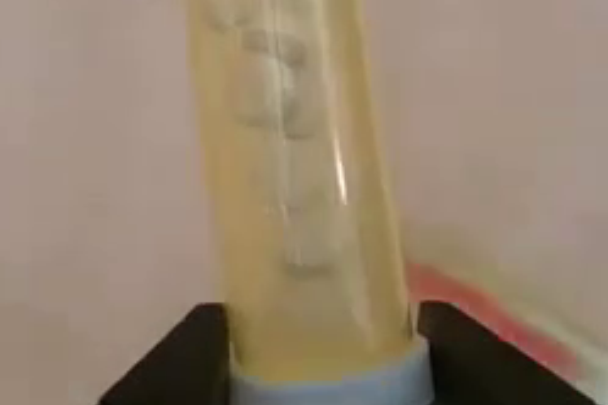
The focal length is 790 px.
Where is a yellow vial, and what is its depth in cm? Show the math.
Pixel: (289, 162)
Edges: (204, 153), (377, 125)
Span in the image = √((377 − 204)² + (153 − 125)²) = 175 px
Real span ≈ 2.3 cm
Distance = focal length × real span ÷ span in the image = 790 × 2.3 ÷ 175 = 10.4 cm
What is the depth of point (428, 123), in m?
0.20
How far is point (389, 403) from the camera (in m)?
0.09
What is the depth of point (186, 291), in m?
0.20
